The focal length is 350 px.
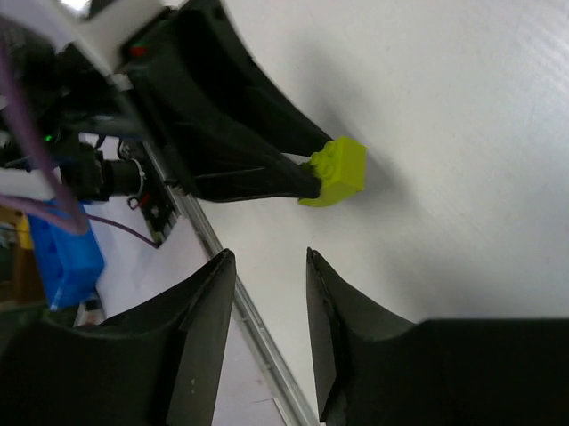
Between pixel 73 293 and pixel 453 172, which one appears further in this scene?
pixel 73 293

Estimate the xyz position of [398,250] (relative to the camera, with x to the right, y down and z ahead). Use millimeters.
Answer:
(94, 31, 287)

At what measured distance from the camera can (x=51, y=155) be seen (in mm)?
264

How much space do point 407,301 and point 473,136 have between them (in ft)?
0.447

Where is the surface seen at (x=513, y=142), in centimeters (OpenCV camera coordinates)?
(14.8, -4.6, 22.4)

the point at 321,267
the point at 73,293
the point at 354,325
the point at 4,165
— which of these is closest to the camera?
the point at 354,325

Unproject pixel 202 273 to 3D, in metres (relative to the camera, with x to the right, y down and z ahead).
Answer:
(-0.026, 0.019, 0.111)

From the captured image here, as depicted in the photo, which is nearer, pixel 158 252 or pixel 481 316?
pixel 481 316

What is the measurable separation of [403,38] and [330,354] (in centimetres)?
26.9

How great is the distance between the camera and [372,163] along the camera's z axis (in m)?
0.298

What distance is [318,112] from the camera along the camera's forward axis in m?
0.335

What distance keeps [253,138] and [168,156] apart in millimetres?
52

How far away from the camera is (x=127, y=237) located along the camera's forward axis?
70.2cm

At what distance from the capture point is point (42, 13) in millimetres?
622

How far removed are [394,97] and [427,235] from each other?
11.3 cm

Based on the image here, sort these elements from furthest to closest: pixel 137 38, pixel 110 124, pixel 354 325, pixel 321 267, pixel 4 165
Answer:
pixel 4 165, pixel 110 124, pixel 137 38, pixel 321 267, pixel 354 325

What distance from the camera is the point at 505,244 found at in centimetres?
23.1

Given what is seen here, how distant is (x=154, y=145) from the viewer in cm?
20.9

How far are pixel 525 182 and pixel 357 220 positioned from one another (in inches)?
5.14

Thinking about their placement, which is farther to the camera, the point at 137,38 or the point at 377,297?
the point at 377,297

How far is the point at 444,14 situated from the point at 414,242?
0.551ft

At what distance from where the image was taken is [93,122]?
0.772ft

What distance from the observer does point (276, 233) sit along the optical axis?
15.35 inches
